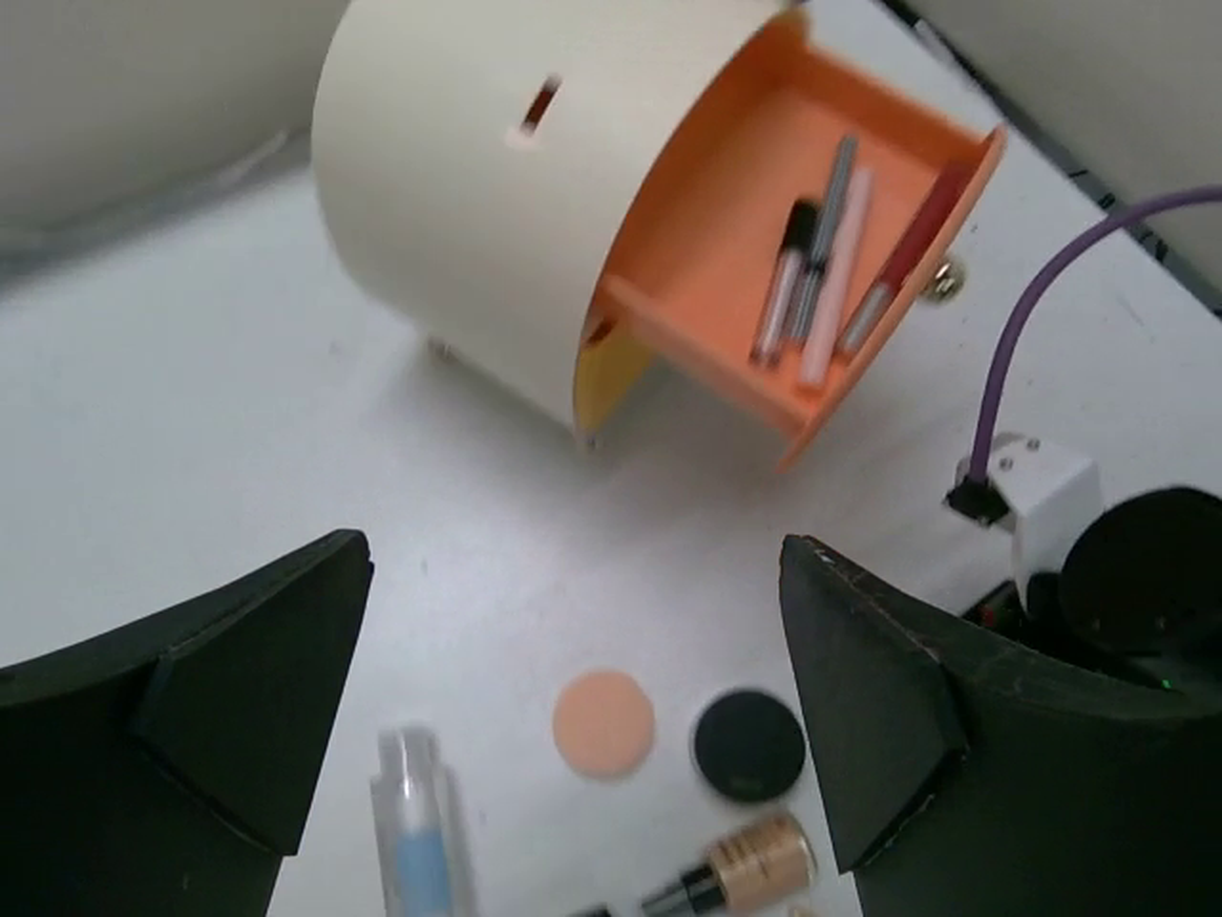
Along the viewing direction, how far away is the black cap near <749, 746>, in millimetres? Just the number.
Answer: 416
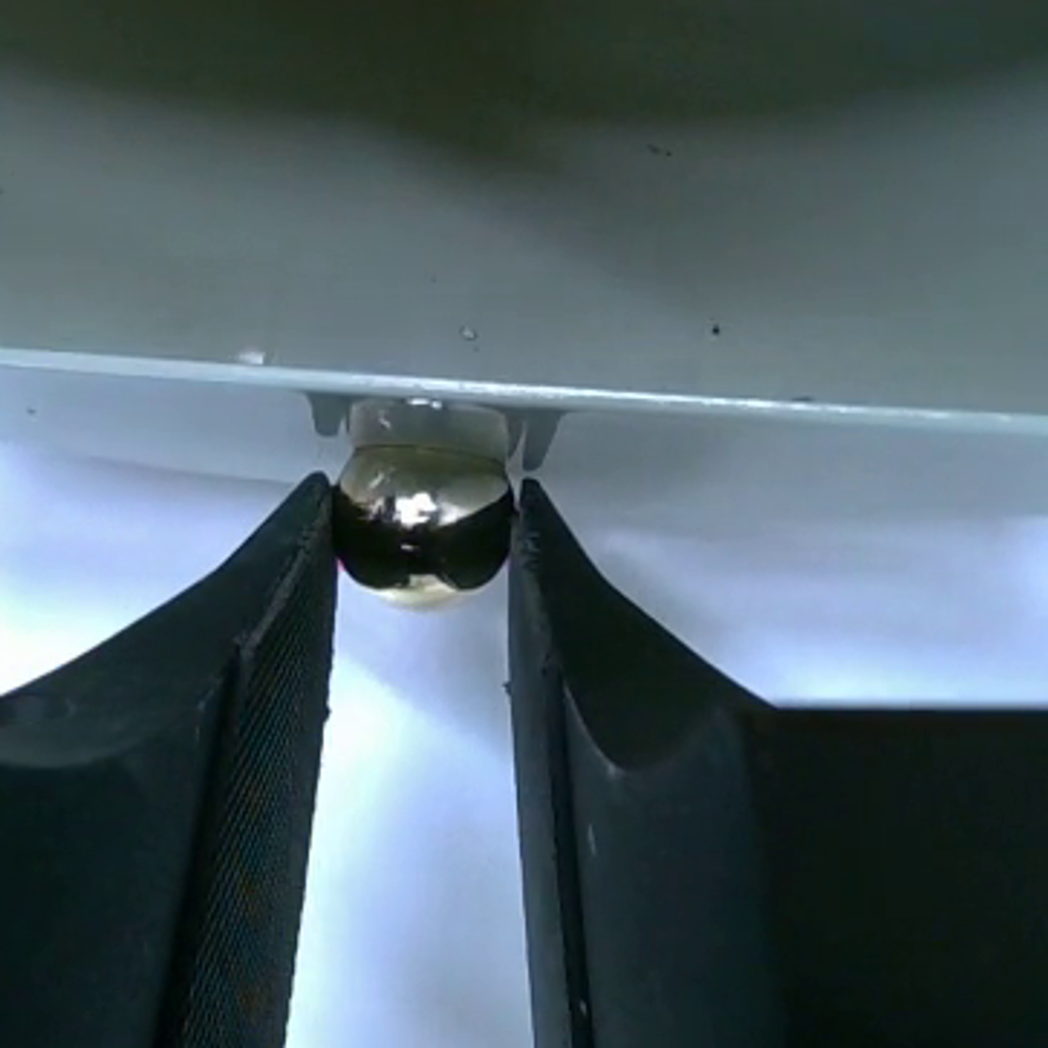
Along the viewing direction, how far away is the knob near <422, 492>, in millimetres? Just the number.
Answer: 128
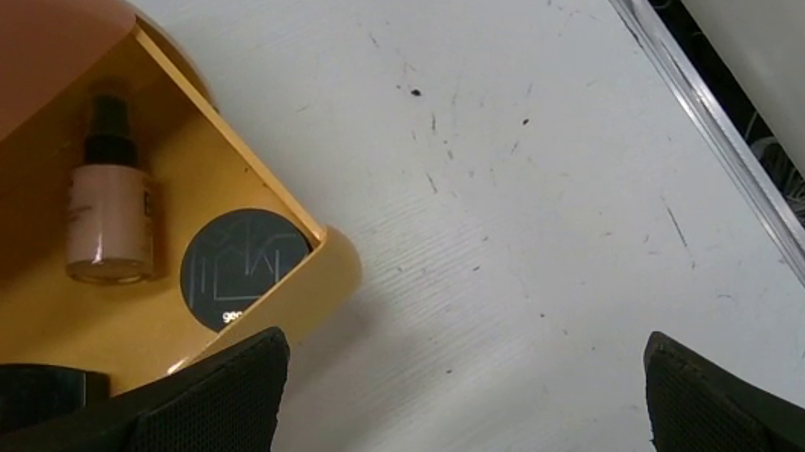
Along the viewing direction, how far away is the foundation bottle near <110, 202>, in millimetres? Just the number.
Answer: 279
